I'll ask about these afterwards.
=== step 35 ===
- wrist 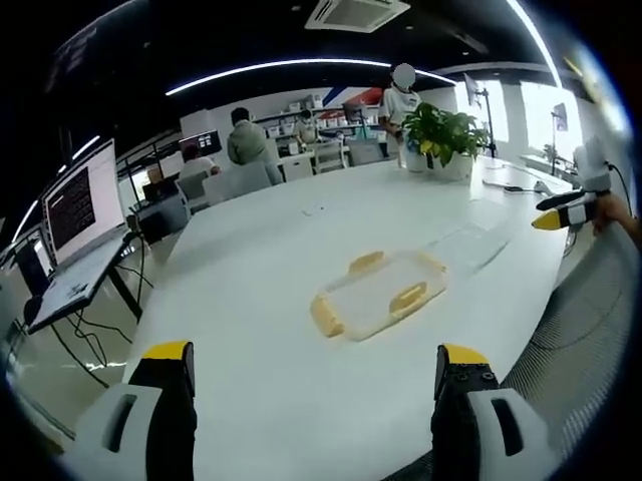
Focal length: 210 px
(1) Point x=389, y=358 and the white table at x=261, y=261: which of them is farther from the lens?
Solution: the white table at x=261, y=261
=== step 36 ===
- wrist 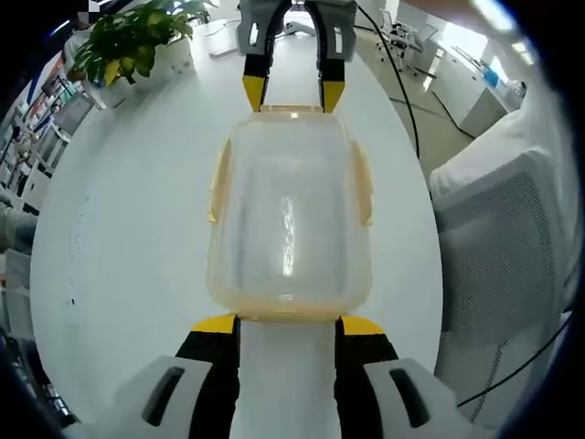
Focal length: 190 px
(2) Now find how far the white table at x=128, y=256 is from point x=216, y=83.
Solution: about 372 millimeters
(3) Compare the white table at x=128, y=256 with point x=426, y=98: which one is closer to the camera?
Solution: the white table at x=128, y=256
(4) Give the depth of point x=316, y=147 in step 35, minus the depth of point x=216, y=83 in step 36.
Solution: 3224 millimeters
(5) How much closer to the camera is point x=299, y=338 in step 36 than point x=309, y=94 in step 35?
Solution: 4532 millimeters
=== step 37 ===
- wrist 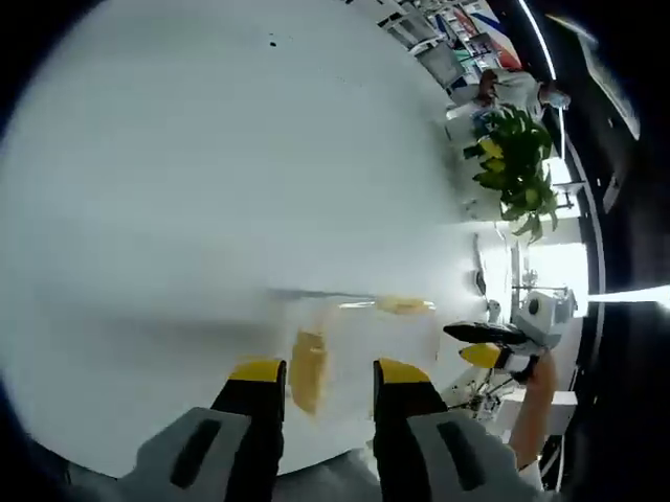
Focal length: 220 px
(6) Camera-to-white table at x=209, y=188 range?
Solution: about 162 millimeters
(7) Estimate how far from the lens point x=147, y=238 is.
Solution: about 128 millimeters
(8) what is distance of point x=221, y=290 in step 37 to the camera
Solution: about 164 millimeters
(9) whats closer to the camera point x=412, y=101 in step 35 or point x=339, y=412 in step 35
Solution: point x=339, y=412 in step 35
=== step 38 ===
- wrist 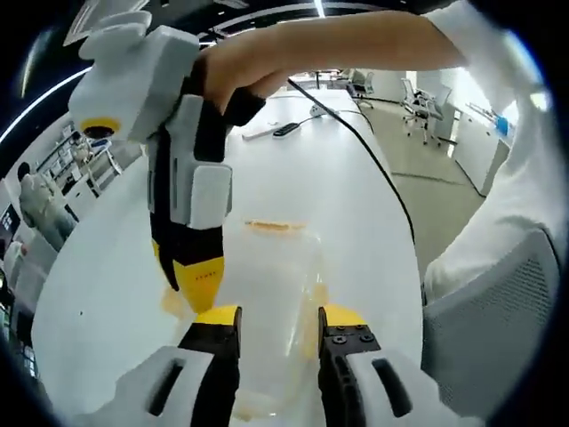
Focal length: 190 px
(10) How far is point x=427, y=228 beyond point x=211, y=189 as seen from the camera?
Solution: about 1085 millimeters
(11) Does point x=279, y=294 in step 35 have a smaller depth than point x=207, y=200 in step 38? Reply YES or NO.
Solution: NO
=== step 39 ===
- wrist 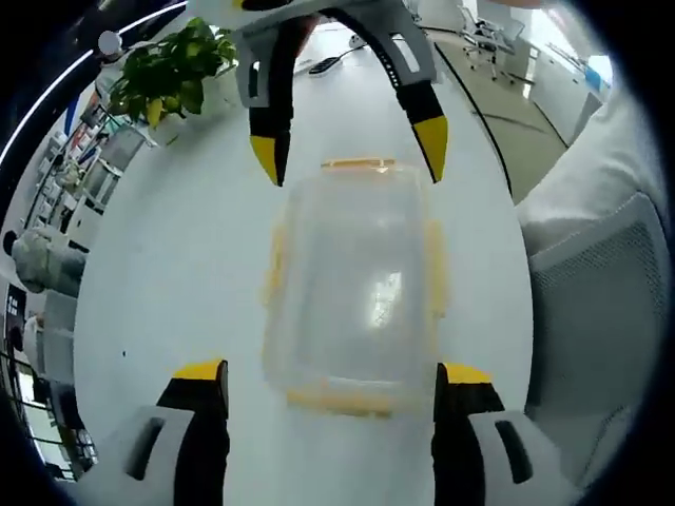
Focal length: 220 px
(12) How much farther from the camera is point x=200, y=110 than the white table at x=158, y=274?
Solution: about 69 millimeters
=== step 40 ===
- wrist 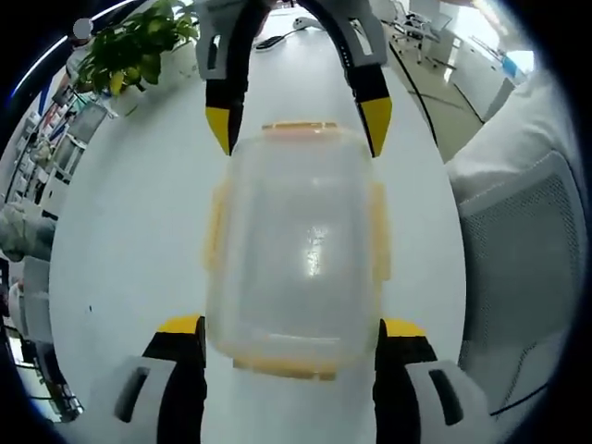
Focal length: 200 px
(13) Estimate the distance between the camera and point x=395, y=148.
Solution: about 211 millimeters
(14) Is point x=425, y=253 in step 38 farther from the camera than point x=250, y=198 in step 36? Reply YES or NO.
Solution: YES
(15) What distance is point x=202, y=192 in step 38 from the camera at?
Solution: about 83 millimeters
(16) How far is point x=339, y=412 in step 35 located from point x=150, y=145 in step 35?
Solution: about 6030 millimeters
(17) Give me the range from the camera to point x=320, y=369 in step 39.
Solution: about 189 millimeters
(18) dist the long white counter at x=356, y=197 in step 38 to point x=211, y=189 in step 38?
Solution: about 281 millimeters
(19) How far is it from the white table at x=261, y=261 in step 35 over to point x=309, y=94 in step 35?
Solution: about 5991 millimeters
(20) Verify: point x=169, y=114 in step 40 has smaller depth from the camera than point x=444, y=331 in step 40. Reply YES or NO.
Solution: NO
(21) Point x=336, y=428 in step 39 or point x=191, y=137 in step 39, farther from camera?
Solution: point x=191, y=137 in step 39
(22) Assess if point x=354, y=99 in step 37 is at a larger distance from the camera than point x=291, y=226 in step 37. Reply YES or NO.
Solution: YES
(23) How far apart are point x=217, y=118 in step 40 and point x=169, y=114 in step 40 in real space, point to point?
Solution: about 348 millimeters
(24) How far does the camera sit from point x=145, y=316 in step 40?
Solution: about 186 millimeters
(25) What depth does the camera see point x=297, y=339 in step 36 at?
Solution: about 165 millimeters
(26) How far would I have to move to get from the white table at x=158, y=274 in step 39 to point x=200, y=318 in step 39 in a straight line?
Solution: about 147 millimeters
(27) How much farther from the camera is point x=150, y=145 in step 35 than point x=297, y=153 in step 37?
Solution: 3322 millimeters
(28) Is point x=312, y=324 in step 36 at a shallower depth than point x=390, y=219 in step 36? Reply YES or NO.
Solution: YES
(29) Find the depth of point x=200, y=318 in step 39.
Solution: about 236 millimeters
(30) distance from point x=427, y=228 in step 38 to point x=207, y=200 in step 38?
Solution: about 1600 millimeters
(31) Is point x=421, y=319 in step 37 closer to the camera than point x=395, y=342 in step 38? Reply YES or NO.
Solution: NO
